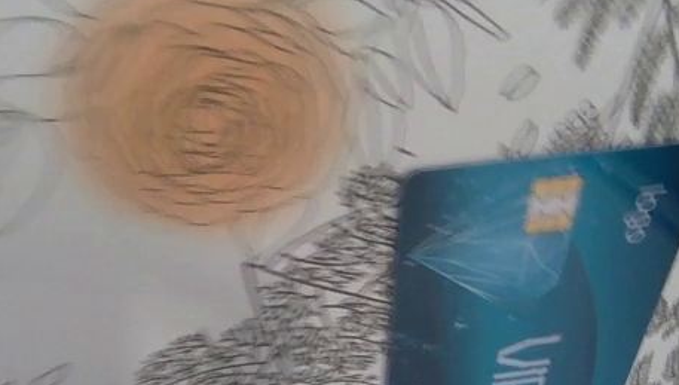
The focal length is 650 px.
the depth at pixel (149, 370) in centimeters? Leave out the unit.
12.2
distance camera pixel (543, 257)
Measure in centimeters. Leave out the unit.
12.4
Estimate how far pixel (131, 287) lies from pixel (149, 370) in the physical scene. Measure in centimeters. Leave out the unit.
2.2
Could you estimate how far pixel (271, 109) is from the camera in centimeters? Leave out the unit.
9.6
Find the depth of pixel (450, 228). Measure in centimeters. Leave out the unit.
11.6
the depth at pixel (410, 295) in centimeters? Leave out the unit.
12.3
please estimate depth for pixel (131, 287)
Measure in centimeters. Leave out the unit.
11.0
